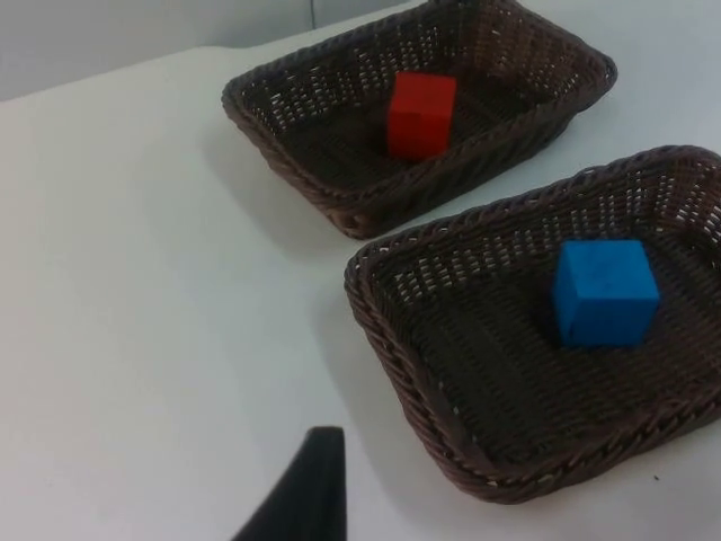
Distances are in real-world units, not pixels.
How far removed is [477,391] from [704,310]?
6.76 inches

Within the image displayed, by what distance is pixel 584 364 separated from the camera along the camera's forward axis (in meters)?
0.452

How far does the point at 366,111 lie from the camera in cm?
63.2

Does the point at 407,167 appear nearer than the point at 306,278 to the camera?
No

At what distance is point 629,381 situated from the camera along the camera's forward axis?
1.456 ft

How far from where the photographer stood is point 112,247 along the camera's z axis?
1.797 feet

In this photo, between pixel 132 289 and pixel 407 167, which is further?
pixel 407 167

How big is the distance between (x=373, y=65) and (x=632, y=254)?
305mm

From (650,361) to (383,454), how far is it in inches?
7.26

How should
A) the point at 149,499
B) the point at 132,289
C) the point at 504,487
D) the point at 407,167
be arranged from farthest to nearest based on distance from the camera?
the point at 407,167, the point at 132,289, the point at 149,499, the point at 504,487

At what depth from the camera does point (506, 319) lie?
1.564 feet

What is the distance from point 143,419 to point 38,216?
0.749ft

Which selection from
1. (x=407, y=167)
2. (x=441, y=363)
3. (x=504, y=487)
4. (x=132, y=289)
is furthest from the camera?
(x=407, y=167)

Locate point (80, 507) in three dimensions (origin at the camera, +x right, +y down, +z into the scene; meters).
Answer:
(-0.167, 0.132, 0.410)

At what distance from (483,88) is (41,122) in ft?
1.372

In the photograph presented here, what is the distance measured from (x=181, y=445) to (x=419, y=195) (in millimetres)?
246

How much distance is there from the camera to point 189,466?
0.424m

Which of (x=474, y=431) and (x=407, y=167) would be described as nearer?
(x=474, y=431)

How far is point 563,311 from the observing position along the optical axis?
17.88 inches

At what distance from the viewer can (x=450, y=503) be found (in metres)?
0.404

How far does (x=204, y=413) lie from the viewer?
0.448m

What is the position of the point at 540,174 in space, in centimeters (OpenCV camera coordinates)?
(14.9, -9.3, 59.1)

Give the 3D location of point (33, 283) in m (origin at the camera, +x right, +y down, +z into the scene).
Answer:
(-0.250, 0.000, 0.525)
